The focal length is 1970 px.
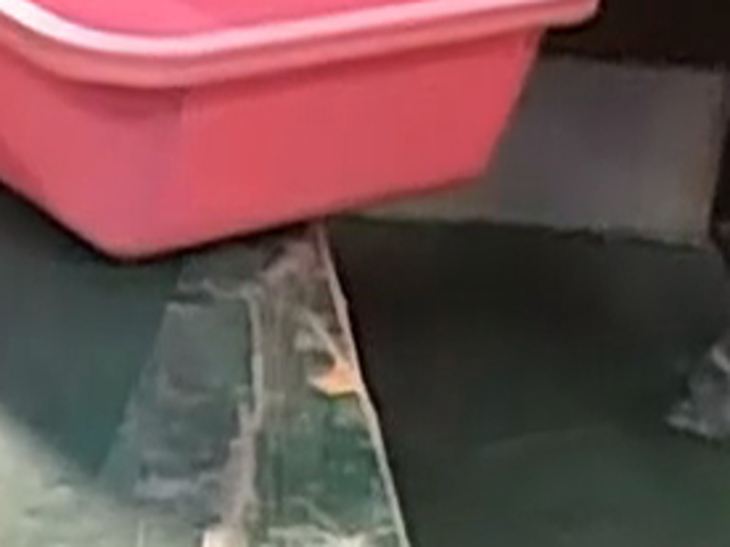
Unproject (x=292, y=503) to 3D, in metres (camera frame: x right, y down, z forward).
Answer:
(-0.019, 0.061, 0.521)

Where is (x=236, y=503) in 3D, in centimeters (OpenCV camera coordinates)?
(-3.4, 6.0, 51.5)

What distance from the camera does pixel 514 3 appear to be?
0.672m

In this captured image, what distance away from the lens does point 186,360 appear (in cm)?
58.3

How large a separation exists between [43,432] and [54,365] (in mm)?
34

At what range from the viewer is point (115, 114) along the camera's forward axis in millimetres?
594

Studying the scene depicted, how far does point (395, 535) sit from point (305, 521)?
24 mm

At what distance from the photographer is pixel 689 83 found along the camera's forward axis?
2622 mm

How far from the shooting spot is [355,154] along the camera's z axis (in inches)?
26.87

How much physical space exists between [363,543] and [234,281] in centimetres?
16.6

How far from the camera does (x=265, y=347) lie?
602 millimetres

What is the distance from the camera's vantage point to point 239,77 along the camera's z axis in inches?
23.81

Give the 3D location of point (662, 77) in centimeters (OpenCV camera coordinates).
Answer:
(36.9, -24.4, 252.7)

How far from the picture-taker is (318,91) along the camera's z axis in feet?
2.104

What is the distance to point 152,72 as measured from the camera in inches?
22.84
